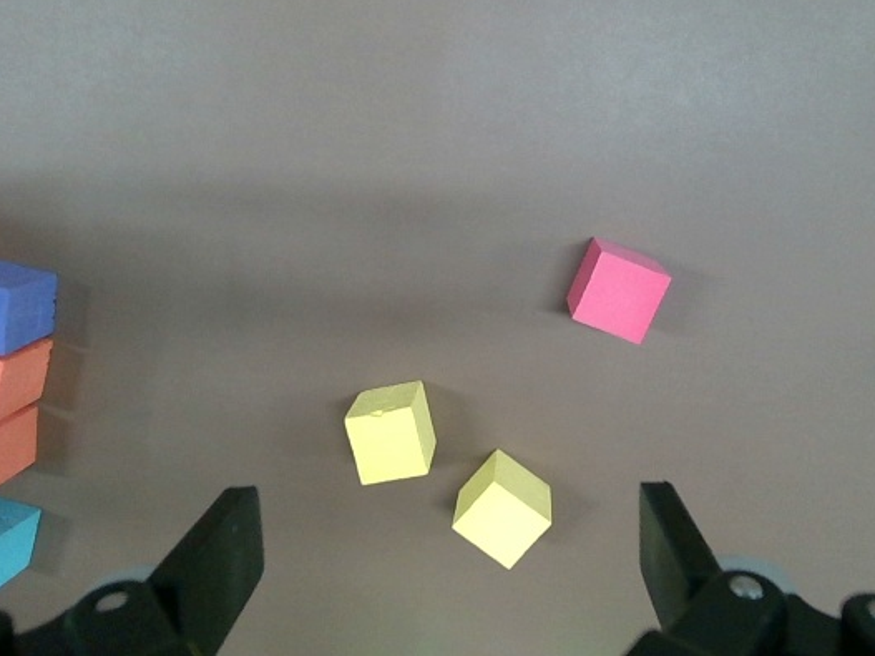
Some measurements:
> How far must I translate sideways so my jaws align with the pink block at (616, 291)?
4.3 in right
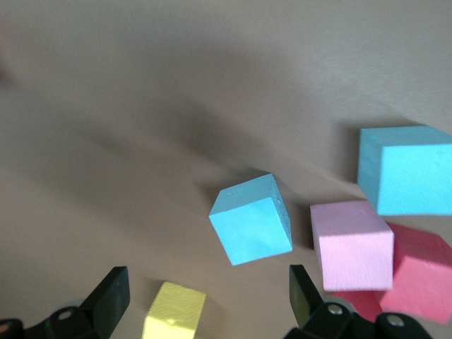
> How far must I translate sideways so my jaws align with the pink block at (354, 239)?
4.8 in right
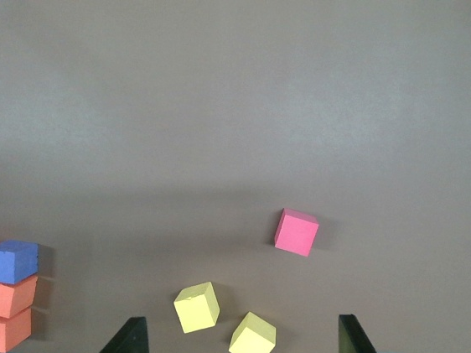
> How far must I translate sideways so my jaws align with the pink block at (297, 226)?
2.7 in right
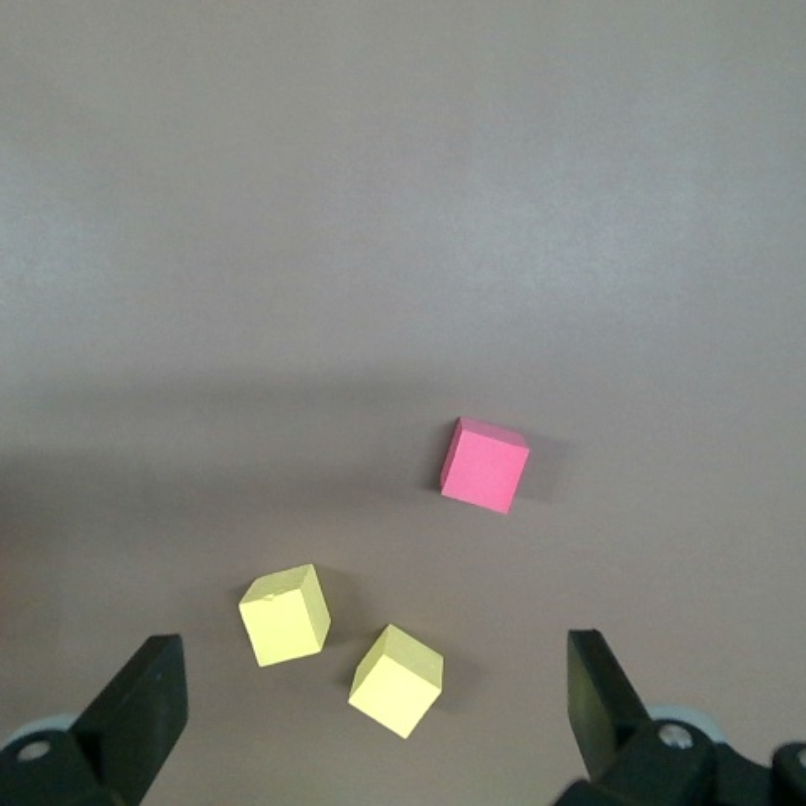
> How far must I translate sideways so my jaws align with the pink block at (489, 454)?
2.8 in right
